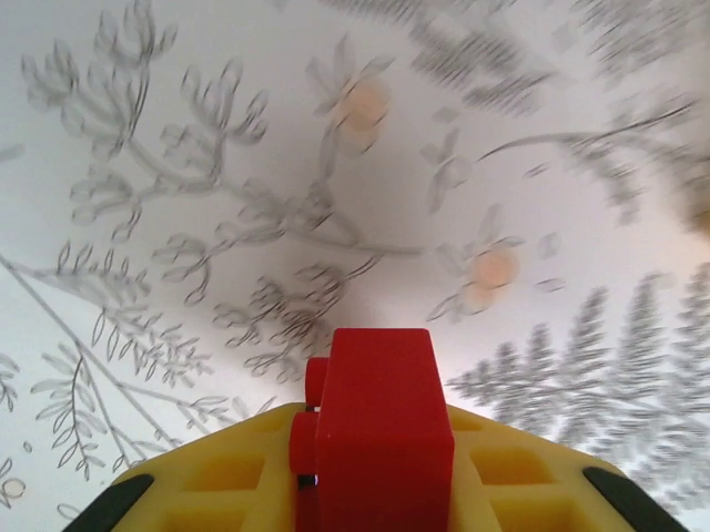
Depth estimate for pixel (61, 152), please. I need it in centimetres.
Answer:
10.1 cm
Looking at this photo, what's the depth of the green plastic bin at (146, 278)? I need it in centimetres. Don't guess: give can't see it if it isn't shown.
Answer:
can't see it
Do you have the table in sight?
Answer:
Yes
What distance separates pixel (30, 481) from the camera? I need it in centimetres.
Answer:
12.1 cm
